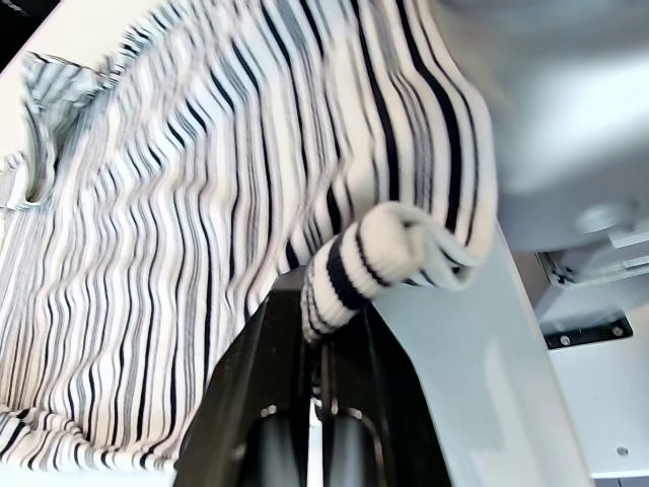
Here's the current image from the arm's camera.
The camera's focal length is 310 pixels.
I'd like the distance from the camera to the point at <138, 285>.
Approx. 157 mm.
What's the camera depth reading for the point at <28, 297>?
Approx. 221 mm.
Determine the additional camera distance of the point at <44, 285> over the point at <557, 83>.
Approx. 122 mm.
